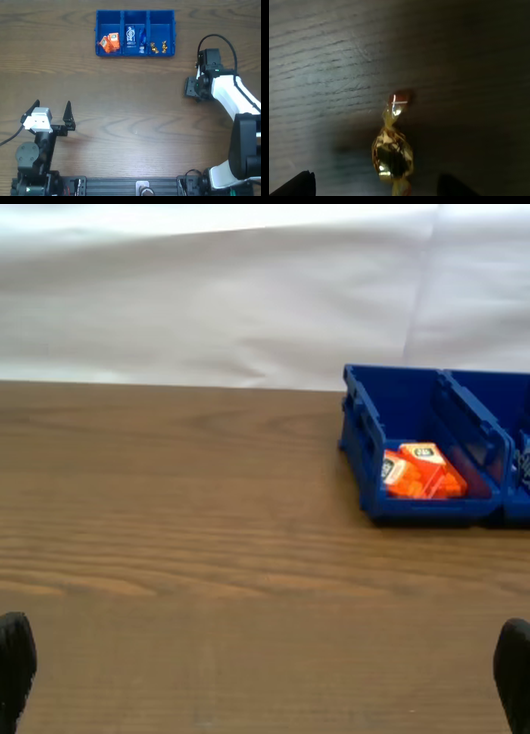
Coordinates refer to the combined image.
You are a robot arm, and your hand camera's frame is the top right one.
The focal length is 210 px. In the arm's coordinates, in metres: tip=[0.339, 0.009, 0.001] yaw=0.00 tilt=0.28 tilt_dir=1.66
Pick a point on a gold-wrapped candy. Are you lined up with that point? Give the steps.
Gold-wrapped candy: pixel (393, 150)
Going straight down, the gripper lands at: (379, 170)
Gap right in the picture ≈ 0.006 m
Gap up in the picture ≈ 0.010 m
Picture right, in the arm's axes = (cos(yaw), sin(yaw)) = (cos(0.00), sin(0.00)) = (1.000, 0.000)
Picture up, in the arm's axes = (-sin(yaw), cos(yaw)) = (0.000, 1.000)
Move = gap right * picture right + gap up * picture up = 0.006 * (1.000, 0.000) + 0.010 * (0.000, 1.000) = (0.006, 0.010) m
New position = tip + move = (0.339, 0.009) + (0.006, 0.010) = (0.345, 0.019) m
Distance to move = sqrt(0.006^2 + 0.010^2) = 0.012 m
Lined up (within 0.02 m)? 0.012 < 0.02, so yes
